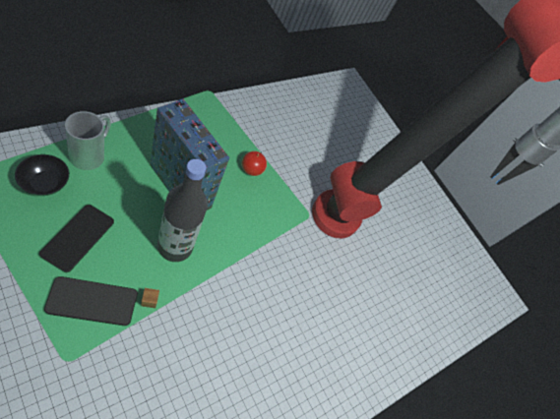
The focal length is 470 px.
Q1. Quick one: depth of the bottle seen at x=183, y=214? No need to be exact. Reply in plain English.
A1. In this image, the depth of the bottle seen at x=183, y=214 is roughly 825 mm.

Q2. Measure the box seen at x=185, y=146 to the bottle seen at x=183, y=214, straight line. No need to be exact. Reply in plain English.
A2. As the crow flies, the box seen at x=185, y=146 to the bottle seen at x=183, y=214 is 150 mm.

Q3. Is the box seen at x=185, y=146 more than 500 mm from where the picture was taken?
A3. yes

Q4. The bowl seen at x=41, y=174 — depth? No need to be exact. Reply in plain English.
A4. Looking through the camera, the bowl seen at x=41, y=174 is about 989 mm away.

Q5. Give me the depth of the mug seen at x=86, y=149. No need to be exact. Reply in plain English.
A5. Looking through the camera, the mug seen at x=86, y=149 is about 966 mm away.

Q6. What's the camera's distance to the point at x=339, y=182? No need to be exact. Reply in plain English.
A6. The distance between the lens and the point at x=339, y=182 is 1053 mm.

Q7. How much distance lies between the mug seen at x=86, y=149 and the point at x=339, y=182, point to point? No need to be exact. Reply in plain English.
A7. Taking depth into account, the mug seen at x=86, y=149 and the point at x=339, y=182 are 545 mm apart.

